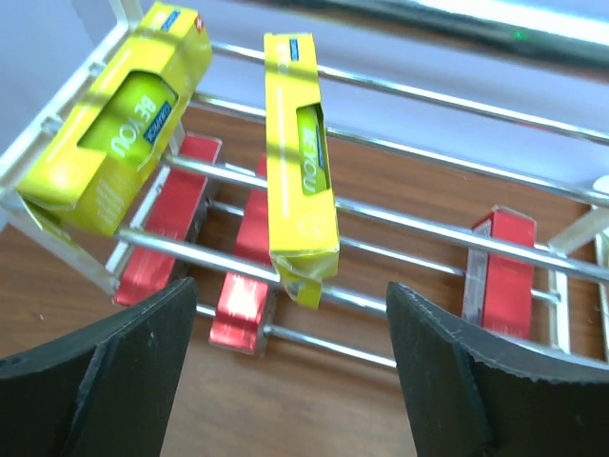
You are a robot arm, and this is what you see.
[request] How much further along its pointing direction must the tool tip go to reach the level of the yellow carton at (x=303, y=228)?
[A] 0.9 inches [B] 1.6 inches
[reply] [B]
